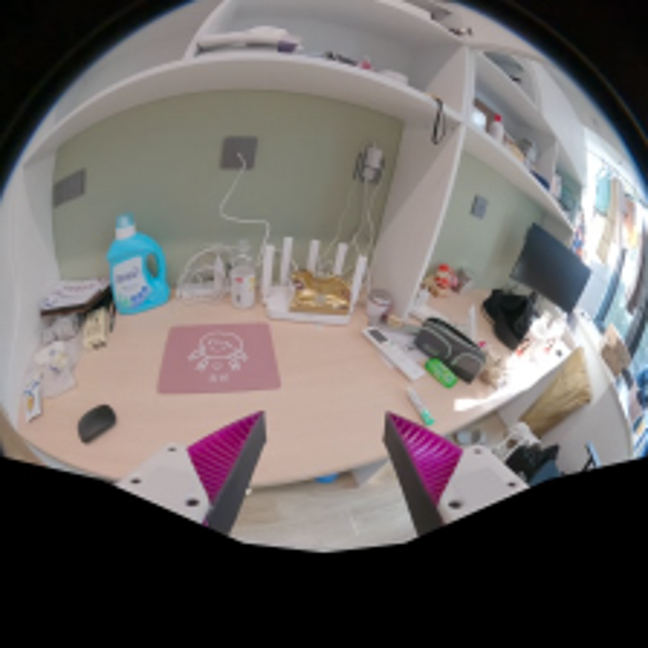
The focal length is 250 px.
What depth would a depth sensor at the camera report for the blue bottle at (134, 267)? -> It's about 49.9 cm away.
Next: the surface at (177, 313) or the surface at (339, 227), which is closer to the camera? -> I'd say the surface at (177, 313).
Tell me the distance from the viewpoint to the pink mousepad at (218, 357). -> Roughly 51.9 cm from the viewpoint.
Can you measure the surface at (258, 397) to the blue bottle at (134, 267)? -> Just about 46.1 cm.
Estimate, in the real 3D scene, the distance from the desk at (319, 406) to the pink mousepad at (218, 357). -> Just about 24.4 cm.
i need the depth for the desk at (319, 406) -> Its depth is about 47.2 cm.
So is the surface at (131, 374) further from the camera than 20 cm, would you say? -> Yep
